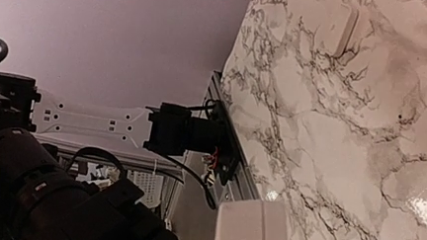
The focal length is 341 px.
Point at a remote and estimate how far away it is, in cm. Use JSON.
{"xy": [344, 34], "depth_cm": 33.9}
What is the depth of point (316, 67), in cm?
37.9
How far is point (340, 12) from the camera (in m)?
0.353
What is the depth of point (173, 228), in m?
0.879
